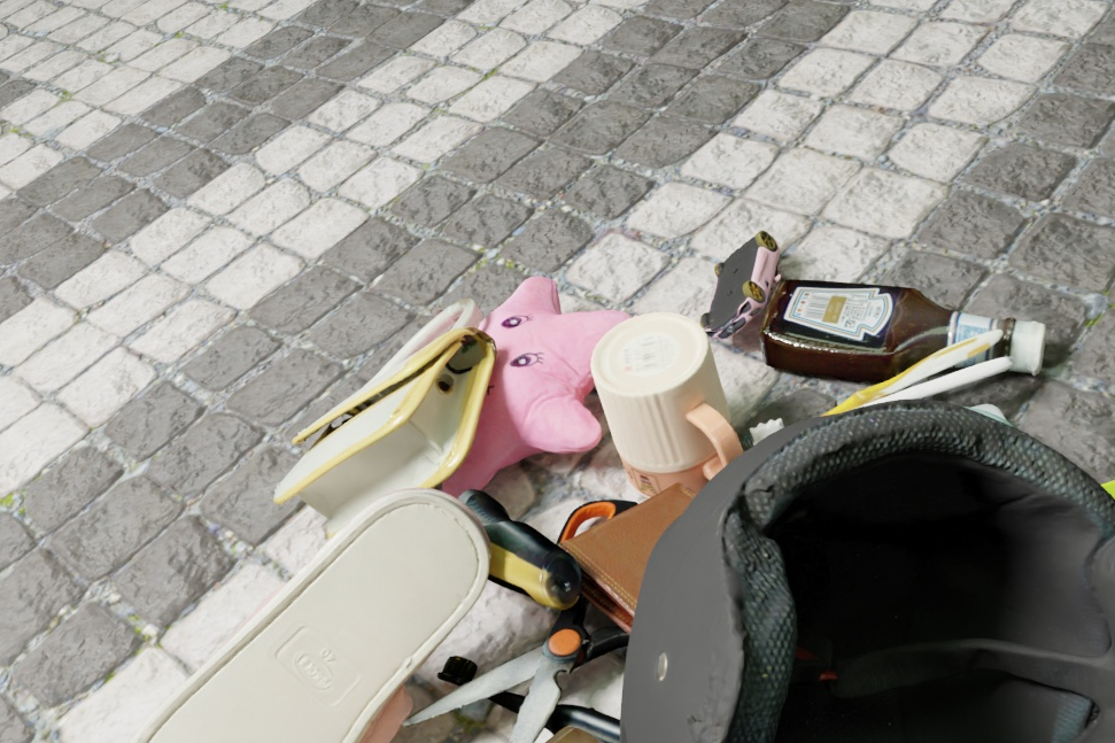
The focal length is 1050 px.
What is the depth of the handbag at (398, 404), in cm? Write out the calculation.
Edges: (274, 491), (482, 313)
Actual size ~ 19.6 cm
Size in pixels = sqrt((482 - 274)**2 + (491 - 313)**2) = 274 px
Distance from the camera = focal length * actual size / size in pixels = 1050 * 19.6 / 274 = 75.1 cm
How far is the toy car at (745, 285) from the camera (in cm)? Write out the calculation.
Edges: (768, 233), (711, 337)
Actual size ~ 9.3 cm
Size in pixels = sqrt((768 - 711)**2 + (337 - 233)**2) = 119 px
Distance from the camera = focal length * actual size / size in pixels = 1050 * 9.3 / 119 = 82.1 cm
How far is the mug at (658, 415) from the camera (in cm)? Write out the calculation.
Edges: (638, 315), (693, 492)
Actual size ~ 12.3 cm
Size in pixels = sqrt((693 - 638)**2 + (492 - 315)**2) = 185 px
Distance from the camera = focal length * actual size / size in pixels = 1050 * 12.3 / 185 = 69.8 cm
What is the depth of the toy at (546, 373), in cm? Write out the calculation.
Edges: (534, 276), (481, 489)
Actual size ~ 16.3 cm
Size in pixels = sqrt((534 - 481)**2 + (489 - 276)**2) = 219 px
Distance from the camera = focal length * actual size / size in pixels = 1050 * 16.3 / 219 = 78.2 cm
